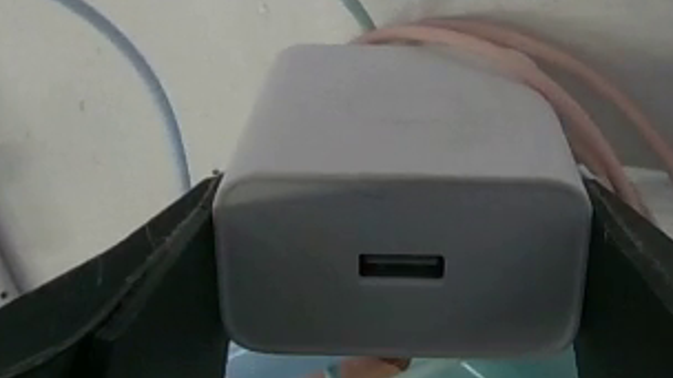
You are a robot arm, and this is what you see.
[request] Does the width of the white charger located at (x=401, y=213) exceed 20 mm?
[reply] yes
